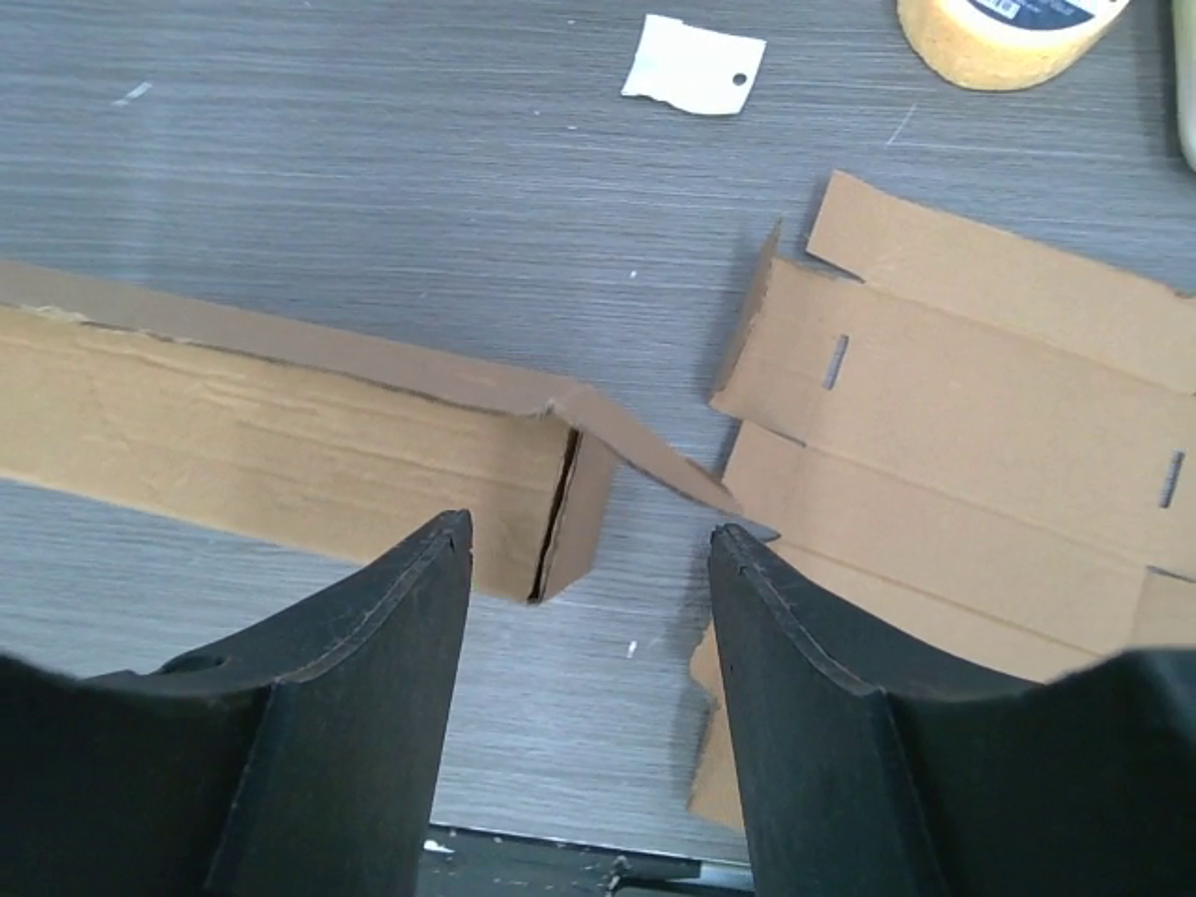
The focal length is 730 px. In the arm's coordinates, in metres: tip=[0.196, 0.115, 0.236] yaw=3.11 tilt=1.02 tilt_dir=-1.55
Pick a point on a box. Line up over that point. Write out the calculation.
Box: at (279, 441)
Where the gripper would land: (630, 547)
Gap right in the image ~ -0.090 m
Gap up in the image ~ 0.025 m
Image right, in the arm's axes = (cos(yaw), sin(yaw)) = (cos(3.11), sin(3.11)) = (-1.000, 0.032)
Image up, in the arm's axes = (-sin(yaw), cos(yaw)) = (-0.032, -1.000)
Move = gap right * image right + gap up * image up = -0.090 * (-1.000, 0.032) + 0.025 * (-0.032, -1.000) = (0.089, -0.028) m
Goal = tip + move = (0.196, 0.115) + (0.089, -0.028) = (0.285, 0.087) m
Distance to move = sqrt(0.089**2 + (-0.028)**2) = 0.093 m
Lined up before moving (within 0.02 m)? 0.093 >= 0.02, so no
